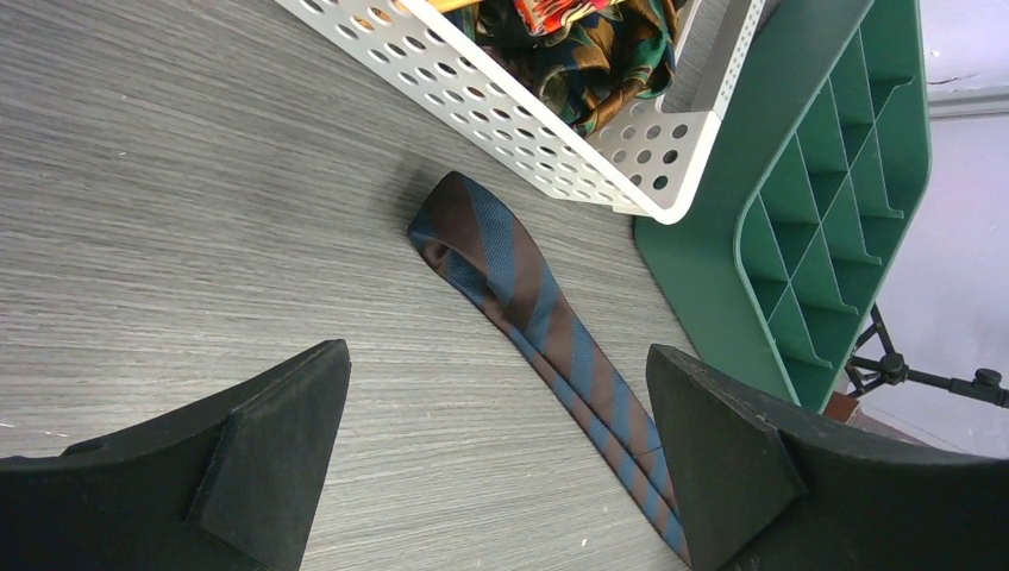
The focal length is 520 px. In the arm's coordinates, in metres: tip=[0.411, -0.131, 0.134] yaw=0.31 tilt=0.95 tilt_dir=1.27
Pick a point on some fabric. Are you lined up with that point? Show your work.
Fabric: pixel (474, 244)
Spot straight below the gripper: (340, 297)
Gap right in the image ≈ 0.046 m
Gap up in the image ≈ 0.025 m
Image right, in the arm's axes = (cos(yaw), sin(yaw)) = (cos(0.31), sin(0.31)) = (0.952, 0.305)
Image up, in the arm's axes = (-sin(yaw), cos(yaw)) = (-0.305, 0.952)
Move = gap right × image right + gap up × image up = 0.046 × (0.952, 0.305) + 0.025 × (-0.305, 0.952) = (0.036, 0.038) m
Goal = tip + move = (0.411, -0.131) + (0.036, 0.038) = (0.447, -0.093) m
Length of the move = √(0.036² + 0.038²) = 0.052 m
Lined up (within 0.02 m)? 0.052 ≥ 0.02, so no
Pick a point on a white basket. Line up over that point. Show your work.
White basket: pixel (401, 38)
Spot straight below the gripper: (340, 297)
Gap right in the image ≈ 0.004 m
Gap up in the image ≈ 0.101 m
Image right, in the arm's axes = (cos(yaw), sin(yaw)) = (cos(0.31), sin(0.31)) = (0.952, 0.305)
Image up, in the arm's axes = (-sin(yaw), cos(yaw)) = (-0.305, 0.952)
Move = gap right × image right + gap up × image up = 0.004 × (0.952, 0.305) + 0.101 × (-0.305, 0.952) = (-0.027, 0.097) m
Goal = tip + move = (0.411, -0.131) + (-0.027, 0.097) = (0.384, -0.034) m
Length of the move = √((-0.027)² + 0.097²) = 0.101 m
Lined up to begin with (within 0.02 m)? 0.101 ≥ 0.02, so no
